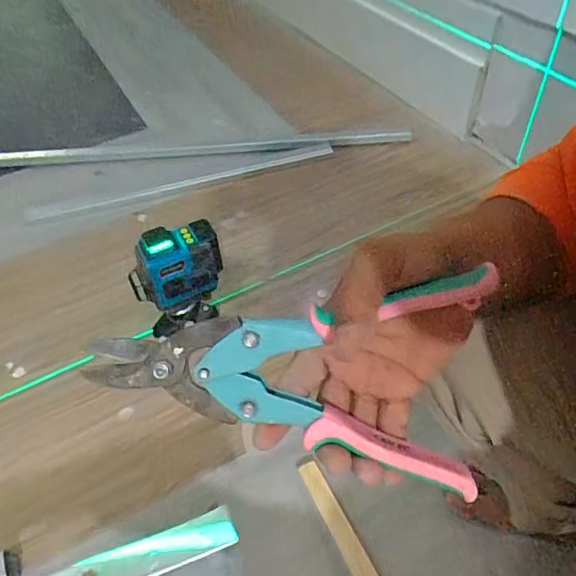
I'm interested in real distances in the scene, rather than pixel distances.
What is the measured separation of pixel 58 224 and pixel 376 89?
734 millimetres

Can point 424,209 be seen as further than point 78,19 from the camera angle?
No

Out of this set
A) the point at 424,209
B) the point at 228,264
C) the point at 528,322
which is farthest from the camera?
the point at 424,209

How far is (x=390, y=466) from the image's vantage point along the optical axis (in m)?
0.288

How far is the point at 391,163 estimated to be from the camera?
1.122 m

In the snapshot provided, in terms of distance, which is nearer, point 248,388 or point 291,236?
point 248,388

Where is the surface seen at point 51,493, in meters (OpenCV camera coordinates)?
(-0.331, 0.287, 0.706)

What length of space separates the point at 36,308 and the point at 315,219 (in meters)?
0.546

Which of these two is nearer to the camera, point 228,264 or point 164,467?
point 164,467

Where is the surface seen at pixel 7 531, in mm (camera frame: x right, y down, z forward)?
(-373, 324, 672)

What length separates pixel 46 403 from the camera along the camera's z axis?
78.3 centimetres

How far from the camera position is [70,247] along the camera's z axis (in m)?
0.982

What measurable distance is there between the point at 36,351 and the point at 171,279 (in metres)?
0.323

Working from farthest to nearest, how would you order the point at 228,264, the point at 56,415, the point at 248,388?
the point at 228,264 > the point at 56,415 > the point at 248,388

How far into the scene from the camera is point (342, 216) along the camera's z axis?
1043 mm

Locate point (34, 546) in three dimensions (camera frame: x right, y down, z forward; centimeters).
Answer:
(-32.7, 33.2, 65.1)

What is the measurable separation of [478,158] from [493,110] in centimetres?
10.0

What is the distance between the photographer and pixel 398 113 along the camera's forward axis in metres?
1.149

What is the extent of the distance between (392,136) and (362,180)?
6.52 inches

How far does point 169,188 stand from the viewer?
1.064 metres

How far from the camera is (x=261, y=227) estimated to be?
101.1 cm

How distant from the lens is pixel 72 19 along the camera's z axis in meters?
1.237

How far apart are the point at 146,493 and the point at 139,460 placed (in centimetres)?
4.8
